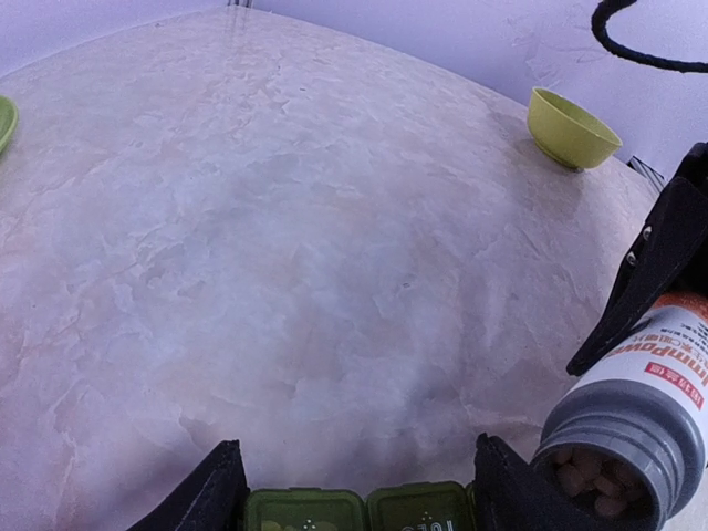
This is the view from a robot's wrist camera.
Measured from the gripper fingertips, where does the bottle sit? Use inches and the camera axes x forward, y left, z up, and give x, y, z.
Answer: (-0.8, -2.6, 0.6)
